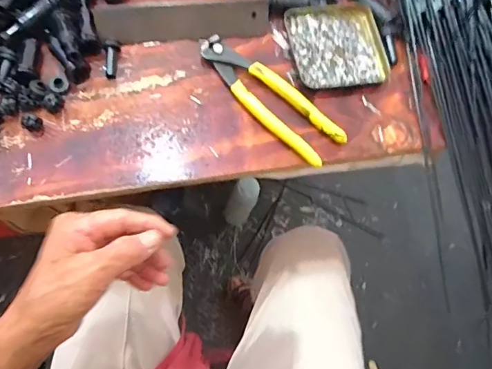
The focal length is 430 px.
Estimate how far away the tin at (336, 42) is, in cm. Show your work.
Opposite edges: (289, 48), (385, 48)
Actual size: about 10.2 cm
Size in the image = 385 - 289 = 96 px
Depth = focal length * actual size / size in the image = 430 * 10.2 / 96 = 45.7 cm
